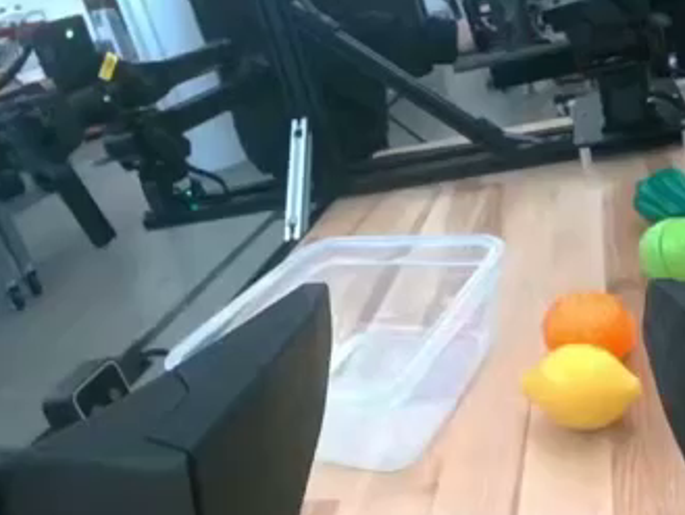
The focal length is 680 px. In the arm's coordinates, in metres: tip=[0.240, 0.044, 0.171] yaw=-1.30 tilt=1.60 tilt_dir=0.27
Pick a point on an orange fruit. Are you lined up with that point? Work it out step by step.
Orange fruit: pixel (586, 320)
Where the gripper would land, going straight down: below the picture
Offset right in the picture ≈ 0.053 m
Offset up in the picture ≈ 0.253 m
Picture right, in the arm's axes = (cos(yaw), sin(yaw)) = (cos(-1.30), sin(-1.30)) = (0.267, -0.964)
Picture up, in the arm's axes = (-sin(yaw), cos(yaw)) = (0.964, 0.267)
Move = offset right · picture right + offset up · picture up = 0.053 · (0.267, -0.964) + 0.253 · (0.964, 0.267) = (0.258, 0.016) m
Target = tip + move = (0.240, 0.044) + (0.258, 0.016) = (0.498, 0.060) m
Distance to move = √(0.258² + 0.016²) = 0.258 m
Lined up (within 0.02 m)? 0.258 ≥ 0.02, so no
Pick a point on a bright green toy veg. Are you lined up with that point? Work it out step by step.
Bright green toy veg: pixel (679, 251)
Where the gripper would land, going straight down: below the picture
Offset right in the picture ≈ 0.129 m
Offset up in the picture ≈ 0.315 m
Picture right, in the arm's axes = (cos(yaw), sin(yaw)) = (cos(-1.30), sin(-1.30)) = (0.267, -0.964)
Picture up, in the arm's axes = (-sin(yaw), cos(yaw)) = (0.964, 0.267)
Move = offset right · picture right + offset up · picture up = 0.129 · (0.267, -0.964) + 0.315 · (0.964, 0.267) = (0.338, -0.040) m
Target = tip + move = (0.240, 0.044) + (0.338, -0.040) = (0.578, 0.004) m
Distance to move = √(0.338² + (-0.040)²) = 0.340 m
Lined up (within 0.02 m)? 0.340 ≥ 0.02, so no
